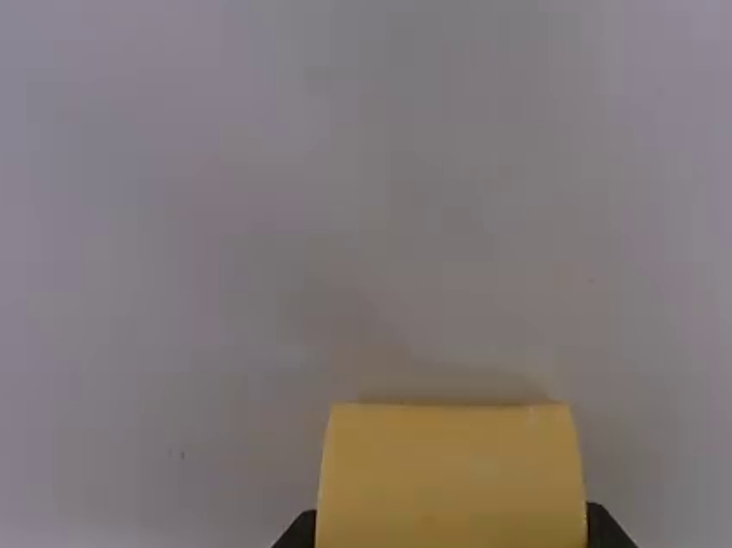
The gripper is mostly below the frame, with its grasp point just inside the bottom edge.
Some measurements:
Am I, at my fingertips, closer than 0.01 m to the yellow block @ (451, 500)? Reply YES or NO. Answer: NO
